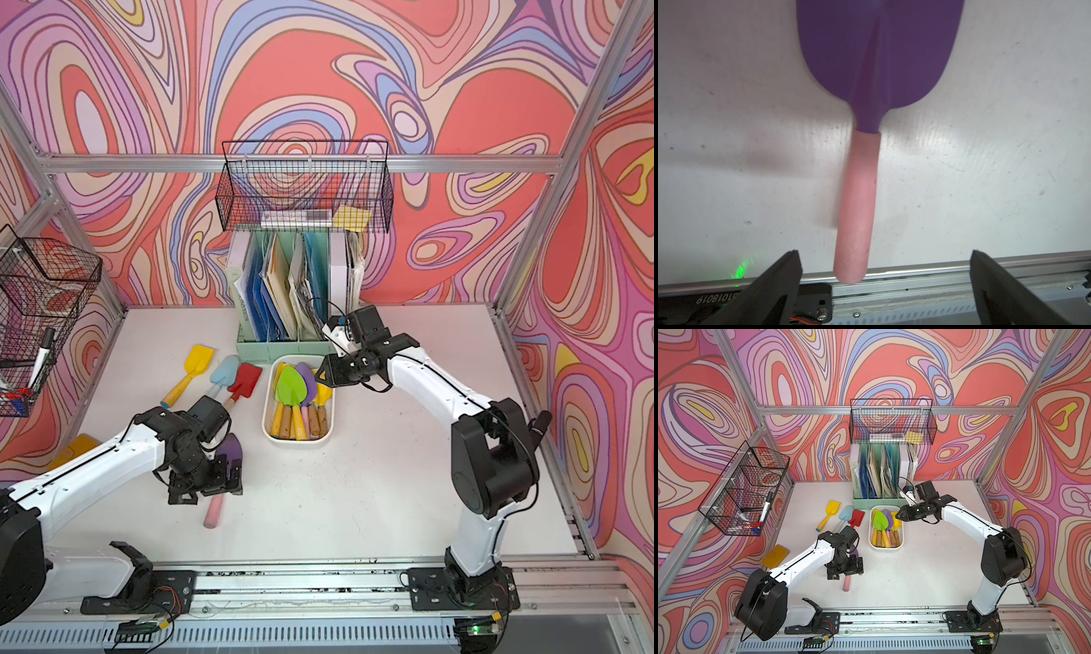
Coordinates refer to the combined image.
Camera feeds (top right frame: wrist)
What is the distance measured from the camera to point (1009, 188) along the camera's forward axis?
0.157 metres

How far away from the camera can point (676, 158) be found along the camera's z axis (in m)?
0.112

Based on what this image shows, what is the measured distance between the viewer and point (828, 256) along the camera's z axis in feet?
0.586

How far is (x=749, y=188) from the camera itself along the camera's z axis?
12.8 centimetres

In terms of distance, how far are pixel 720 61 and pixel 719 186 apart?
75 mm

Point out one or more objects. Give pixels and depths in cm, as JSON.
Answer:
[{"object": "purple shovel", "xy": [866, 168], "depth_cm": 10.6}]

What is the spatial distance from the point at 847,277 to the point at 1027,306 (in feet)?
0.332

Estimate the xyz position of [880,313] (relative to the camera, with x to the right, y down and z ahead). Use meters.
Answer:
(0.009, 0.197, 0.256)

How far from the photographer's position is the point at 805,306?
0.200 metres

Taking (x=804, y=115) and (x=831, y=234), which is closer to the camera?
(x=804, y=115)

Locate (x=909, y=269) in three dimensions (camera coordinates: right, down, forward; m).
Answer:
(0.041, 0.115, 0.209)

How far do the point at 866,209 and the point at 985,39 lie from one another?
0.113 m

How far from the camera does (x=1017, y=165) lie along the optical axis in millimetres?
143

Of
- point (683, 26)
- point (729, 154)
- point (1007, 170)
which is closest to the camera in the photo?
point (683, 26)

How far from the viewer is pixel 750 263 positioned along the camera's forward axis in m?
0.169

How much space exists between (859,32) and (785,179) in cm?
9.7

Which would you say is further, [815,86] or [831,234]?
[831,234]

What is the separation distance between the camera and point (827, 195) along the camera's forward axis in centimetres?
13.9
